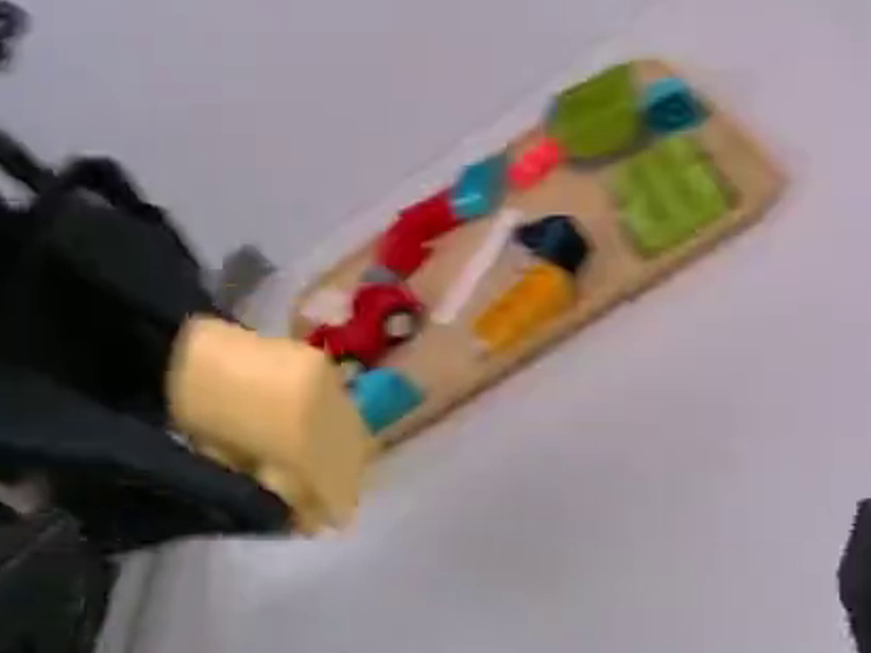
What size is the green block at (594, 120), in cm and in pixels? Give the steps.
Actual size ≈ 6.2 cm
Opposite edges: (557, 139), (637, 99)
Size in the image = sqrt((637 - 557)^2 + (139 - 99)^2) = 89 px
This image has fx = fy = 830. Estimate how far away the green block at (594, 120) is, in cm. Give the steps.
Distance from the camera = focal length * actual size / size in the image = 830 * 6.2 / 89 = 57.8 cm
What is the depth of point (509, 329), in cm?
49.6
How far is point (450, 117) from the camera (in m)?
0.825
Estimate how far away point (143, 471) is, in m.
0.167
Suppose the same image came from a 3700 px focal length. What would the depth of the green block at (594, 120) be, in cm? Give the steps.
Distance from the camera = focal length * actual size / size in the image = 3700 * 6.2 / 89 = 257.8 cm
